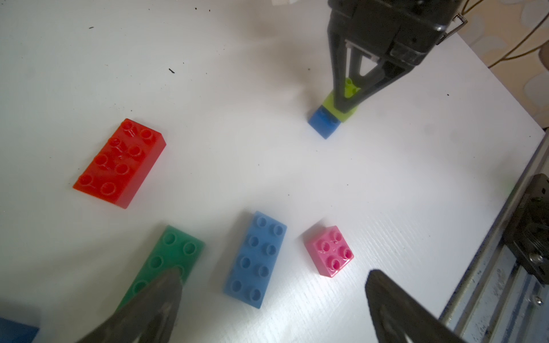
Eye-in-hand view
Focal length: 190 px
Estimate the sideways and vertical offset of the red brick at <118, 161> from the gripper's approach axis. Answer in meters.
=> left 0.123 m and up 0.025 m
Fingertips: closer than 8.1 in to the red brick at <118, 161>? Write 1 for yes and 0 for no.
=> 1
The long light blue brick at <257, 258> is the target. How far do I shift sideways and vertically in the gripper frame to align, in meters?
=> left 0.013 m and down 0.041 m
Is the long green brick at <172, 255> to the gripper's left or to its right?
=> left
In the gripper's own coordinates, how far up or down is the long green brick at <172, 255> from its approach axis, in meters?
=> down 0.026 m
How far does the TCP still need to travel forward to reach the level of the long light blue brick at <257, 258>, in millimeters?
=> roughly 46 mm
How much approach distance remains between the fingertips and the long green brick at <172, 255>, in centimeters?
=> roughly 3.6 cm
